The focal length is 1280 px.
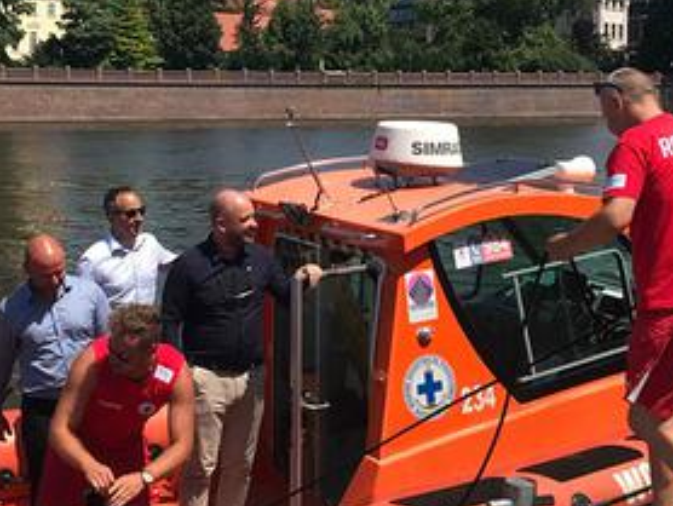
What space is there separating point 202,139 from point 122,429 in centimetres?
6118

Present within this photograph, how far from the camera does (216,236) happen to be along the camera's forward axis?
6.31 metres

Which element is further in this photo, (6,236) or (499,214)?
(6,236)

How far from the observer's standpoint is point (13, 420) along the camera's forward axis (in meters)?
7.43

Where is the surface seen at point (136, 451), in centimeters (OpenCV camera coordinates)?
(-90, 89, 573)

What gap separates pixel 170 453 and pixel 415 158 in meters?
2.30

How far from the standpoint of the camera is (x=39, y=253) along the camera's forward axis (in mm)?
6497

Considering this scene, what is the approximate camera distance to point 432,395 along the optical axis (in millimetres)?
6247

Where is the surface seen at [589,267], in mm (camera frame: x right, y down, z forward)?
(1353, 74, 7014)

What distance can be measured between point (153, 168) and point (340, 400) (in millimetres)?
39006

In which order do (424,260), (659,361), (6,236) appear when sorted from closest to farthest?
(659,361)
(424,260)
(6,236)

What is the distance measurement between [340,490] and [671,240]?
2378 millimetres

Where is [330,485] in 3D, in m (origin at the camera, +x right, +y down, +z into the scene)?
(-0.04, 1.17, 6.55)

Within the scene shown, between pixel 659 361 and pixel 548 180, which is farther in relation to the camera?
pixel 548 180

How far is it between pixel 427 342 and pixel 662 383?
1499 mm

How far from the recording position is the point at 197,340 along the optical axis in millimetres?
6342

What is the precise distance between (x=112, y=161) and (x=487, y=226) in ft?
141

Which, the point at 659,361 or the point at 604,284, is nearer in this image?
the point at 659,361

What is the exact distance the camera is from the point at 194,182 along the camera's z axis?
38.8m

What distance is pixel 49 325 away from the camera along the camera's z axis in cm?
657

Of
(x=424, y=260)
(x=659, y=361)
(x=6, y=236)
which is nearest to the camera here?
(x=659, y=361)

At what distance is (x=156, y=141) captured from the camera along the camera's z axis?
62.9 metres

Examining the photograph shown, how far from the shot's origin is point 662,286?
4866 mm
